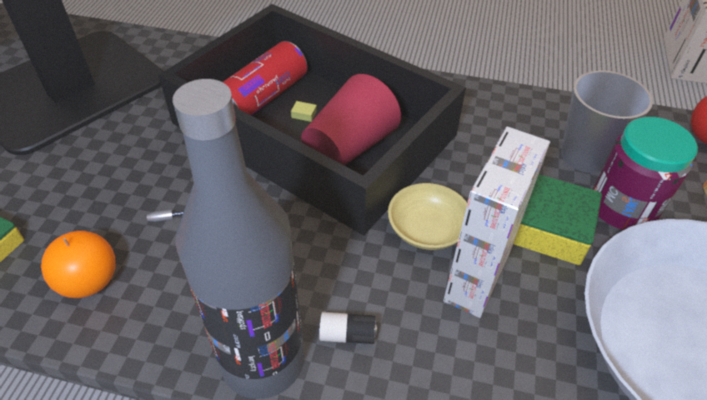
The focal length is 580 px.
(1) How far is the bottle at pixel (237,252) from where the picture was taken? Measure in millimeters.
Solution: 358
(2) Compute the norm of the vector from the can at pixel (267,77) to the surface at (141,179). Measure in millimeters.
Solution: 196
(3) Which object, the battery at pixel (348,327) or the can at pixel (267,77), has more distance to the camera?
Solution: can
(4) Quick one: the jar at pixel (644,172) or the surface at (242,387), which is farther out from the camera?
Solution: jar at pixel (644,172)
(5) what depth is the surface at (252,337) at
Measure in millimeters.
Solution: 424
